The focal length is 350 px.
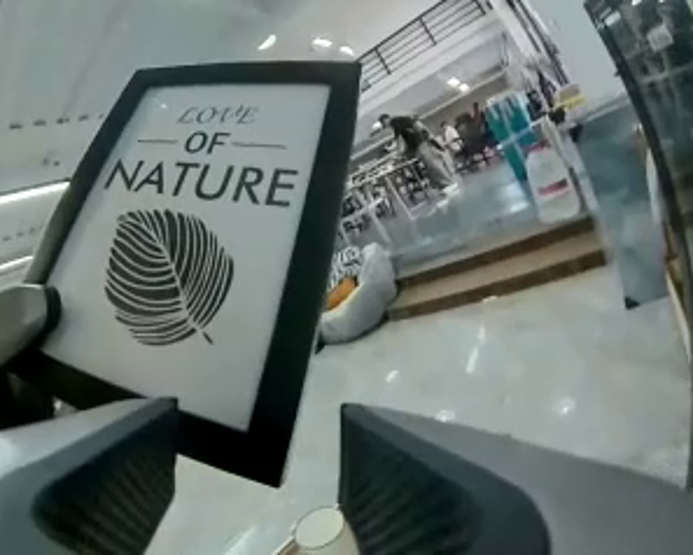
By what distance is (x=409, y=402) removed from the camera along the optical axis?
5.211ft

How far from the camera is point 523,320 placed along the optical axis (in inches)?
68.93

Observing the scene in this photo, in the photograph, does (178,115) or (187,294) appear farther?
(178,115)

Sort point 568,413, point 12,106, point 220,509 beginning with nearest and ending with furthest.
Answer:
point 568,413 < point 220,509 < point 12,106

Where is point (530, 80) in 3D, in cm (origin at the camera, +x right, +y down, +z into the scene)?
(303.1, -294.3, 495.6)

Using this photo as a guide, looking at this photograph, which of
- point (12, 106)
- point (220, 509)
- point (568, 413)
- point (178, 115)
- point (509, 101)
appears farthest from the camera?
point (509, 101)

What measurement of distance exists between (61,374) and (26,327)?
2.6 cm

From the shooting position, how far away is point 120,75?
2.370m

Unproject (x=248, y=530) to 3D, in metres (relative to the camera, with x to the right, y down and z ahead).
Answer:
(-0.322, 0.980, 1.190)

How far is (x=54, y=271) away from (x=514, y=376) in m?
1.578

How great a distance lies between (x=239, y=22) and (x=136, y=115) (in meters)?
3.370

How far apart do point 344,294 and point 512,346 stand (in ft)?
4.135

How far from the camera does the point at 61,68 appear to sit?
6.014ft

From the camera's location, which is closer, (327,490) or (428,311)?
(327,490)

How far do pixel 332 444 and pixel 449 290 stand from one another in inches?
49.36

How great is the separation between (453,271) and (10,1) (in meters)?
3.338

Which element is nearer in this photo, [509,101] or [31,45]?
[31,45]

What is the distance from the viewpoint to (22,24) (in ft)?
4.036

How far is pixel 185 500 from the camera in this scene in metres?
1.467

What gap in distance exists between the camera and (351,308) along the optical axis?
243.5cm

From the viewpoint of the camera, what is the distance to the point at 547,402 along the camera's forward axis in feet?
3.950

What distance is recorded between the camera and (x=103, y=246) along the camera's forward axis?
13.7cm

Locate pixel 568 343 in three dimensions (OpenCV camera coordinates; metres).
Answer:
(0.918, 0.285, 1.418)
